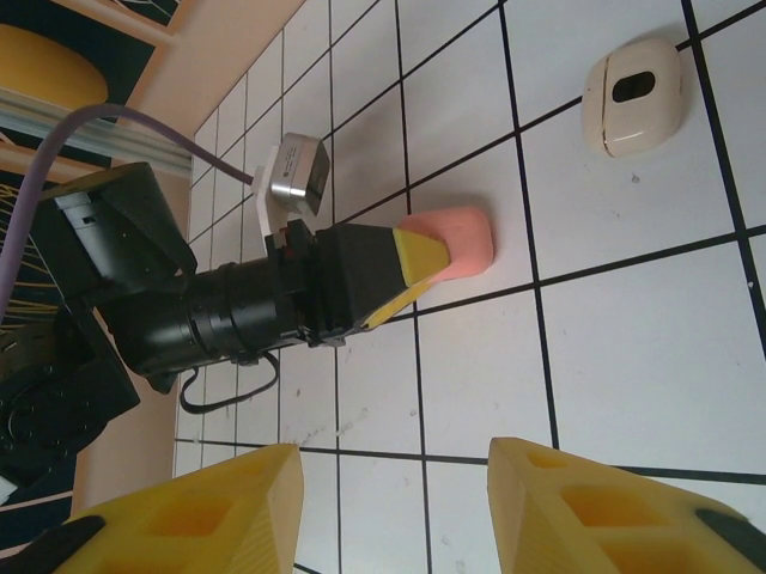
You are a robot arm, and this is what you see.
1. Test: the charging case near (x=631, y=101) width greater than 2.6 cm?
Yes
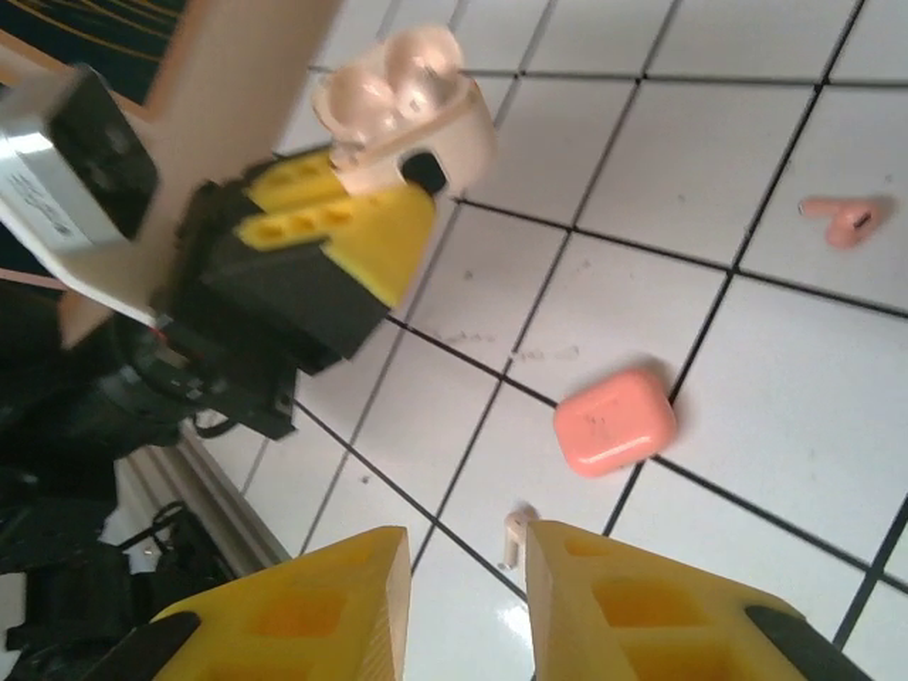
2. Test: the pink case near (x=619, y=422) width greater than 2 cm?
Yes
